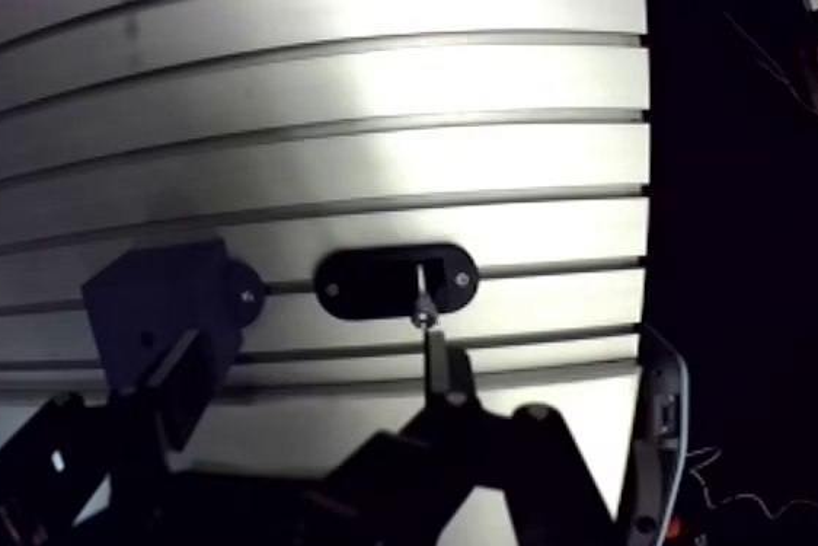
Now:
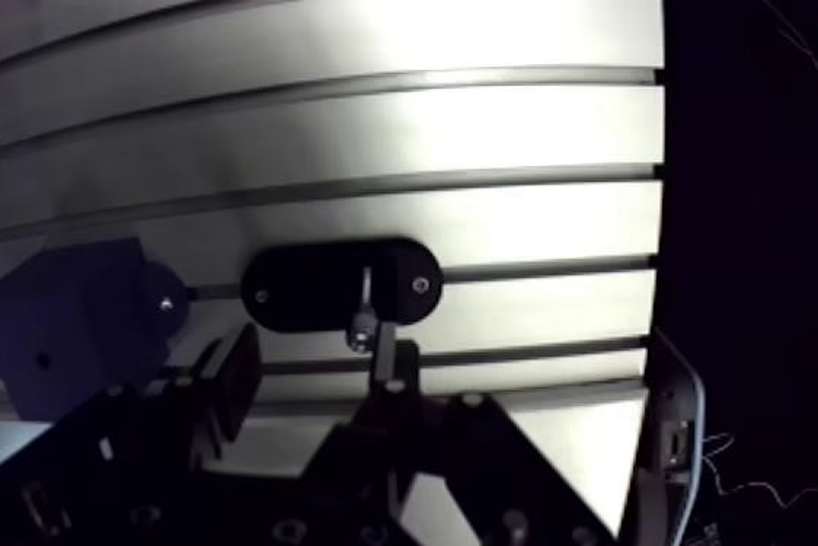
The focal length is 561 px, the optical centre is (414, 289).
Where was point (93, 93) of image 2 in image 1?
[188, 118]
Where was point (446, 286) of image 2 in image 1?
[481, 281]
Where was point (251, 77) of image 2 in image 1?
[328, 112]
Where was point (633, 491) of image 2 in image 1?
[631, 461]
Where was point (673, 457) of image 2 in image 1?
[664, 426]
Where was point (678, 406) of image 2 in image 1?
[666, 383]
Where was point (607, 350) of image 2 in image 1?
[607, 335]
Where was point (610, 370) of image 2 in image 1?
[610, 352]
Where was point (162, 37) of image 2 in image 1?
[252, 74]
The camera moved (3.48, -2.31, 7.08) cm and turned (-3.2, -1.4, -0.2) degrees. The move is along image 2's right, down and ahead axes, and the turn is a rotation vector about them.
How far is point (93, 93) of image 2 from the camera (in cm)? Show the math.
Match in image 1: (188, 118)
Lens distortion: too large to triangulate
Depth by eye ≈ 24.6 cm
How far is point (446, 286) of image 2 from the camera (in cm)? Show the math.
Match in image 1: (481, 281)
Lens distortion: small
Corrected for the turn = (481, 281) rotated by (3.2, 1.4, 0.2) degrees = (495, 250)
Disparity in x = 495 − 446 = 49 px
Pixels from centre = 495 − 414 = 81 px
Depth = (focal length × move right − pixels from centre × move ahead) ÷ disparity = (561 × 3.48 − 81 × 7.08) ÷ 49 = (1952.28 − 573.48) ÷ 49 = 1378.8 ÷ 49 = 28.1 cm
